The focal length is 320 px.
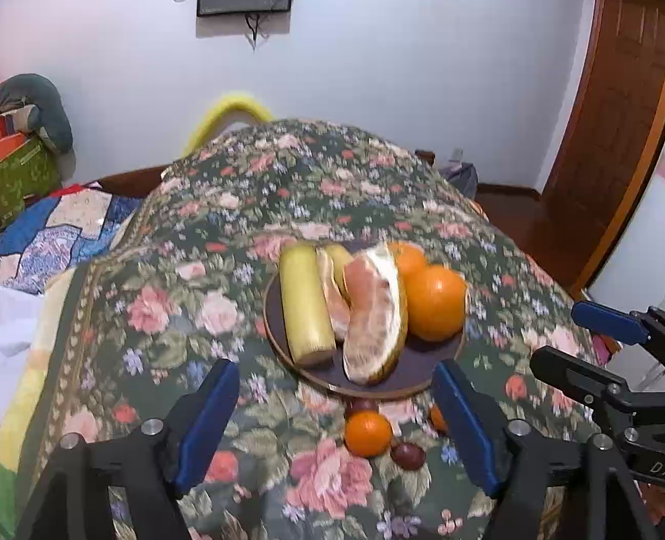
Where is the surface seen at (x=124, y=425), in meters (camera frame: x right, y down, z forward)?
(-0.162, 0.118, 0.183)

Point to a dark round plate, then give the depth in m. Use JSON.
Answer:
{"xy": [403, 370], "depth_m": 0.257}

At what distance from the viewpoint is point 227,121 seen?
1.302 metres

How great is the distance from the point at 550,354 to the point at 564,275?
70.20 inches

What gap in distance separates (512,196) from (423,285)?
7.451ft

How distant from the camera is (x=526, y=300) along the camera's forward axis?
362mm

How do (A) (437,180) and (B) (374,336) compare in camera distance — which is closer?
(B) (374,336)

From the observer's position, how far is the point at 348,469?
0.188 m

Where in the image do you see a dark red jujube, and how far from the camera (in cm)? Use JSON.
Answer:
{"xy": [407, 456], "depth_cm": 18.9}

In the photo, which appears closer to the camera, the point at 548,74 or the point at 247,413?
the point at 247,413

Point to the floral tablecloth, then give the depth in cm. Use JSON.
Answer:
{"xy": [315, 515], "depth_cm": 16.0}

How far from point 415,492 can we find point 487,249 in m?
0.343

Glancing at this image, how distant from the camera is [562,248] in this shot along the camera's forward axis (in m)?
1.662

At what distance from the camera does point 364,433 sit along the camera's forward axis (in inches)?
7.52

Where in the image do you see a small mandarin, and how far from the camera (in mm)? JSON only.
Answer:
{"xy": [368, 434], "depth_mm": 190}

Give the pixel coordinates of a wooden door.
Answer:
[613, 119]

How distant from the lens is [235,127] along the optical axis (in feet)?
4.368

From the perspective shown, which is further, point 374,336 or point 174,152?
point 174,152

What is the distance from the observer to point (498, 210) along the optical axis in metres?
1.883

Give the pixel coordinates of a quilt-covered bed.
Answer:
(59,227)

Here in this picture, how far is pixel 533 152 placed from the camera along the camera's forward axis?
182.5 cm

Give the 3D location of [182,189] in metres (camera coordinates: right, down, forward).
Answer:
(-0.299, -0.163, 0.566)

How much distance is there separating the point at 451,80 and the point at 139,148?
1643 millimetres
